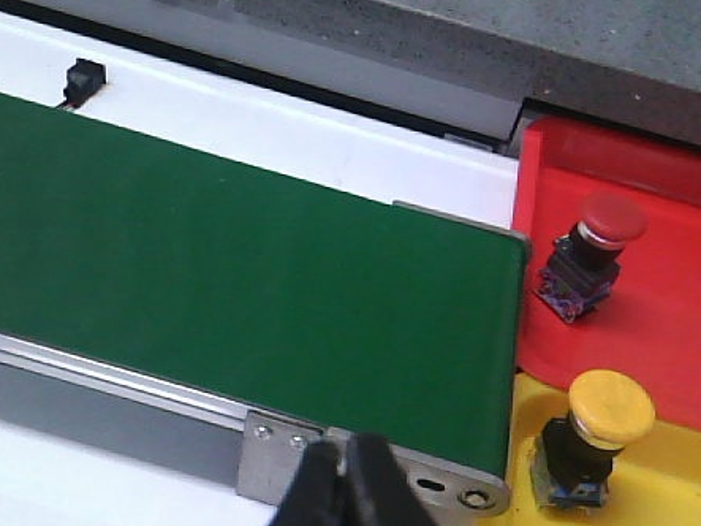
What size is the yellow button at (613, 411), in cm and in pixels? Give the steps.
Real size ≈ 3.6 cm
Opposite edges: (595, 369), (627, 444)
Apparent size = √((627 - 595)² + (444 - 369)²) = 82 px
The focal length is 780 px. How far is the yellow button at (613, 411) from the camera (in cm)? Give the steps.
Distance from the camera = focal length × real size / apparent size = 780 × 3.6 / 82 = 34.2 cm
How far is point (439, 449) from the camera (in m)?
0.323
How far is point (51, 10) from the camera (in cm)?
61.2
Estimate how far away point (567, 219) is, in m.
0.546
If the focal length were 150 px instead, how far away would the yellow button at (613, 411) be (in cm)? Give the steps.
Distance from the camera = focal length × real size / apparent size = 150 × 3.6 / 82 = 6.6 cm
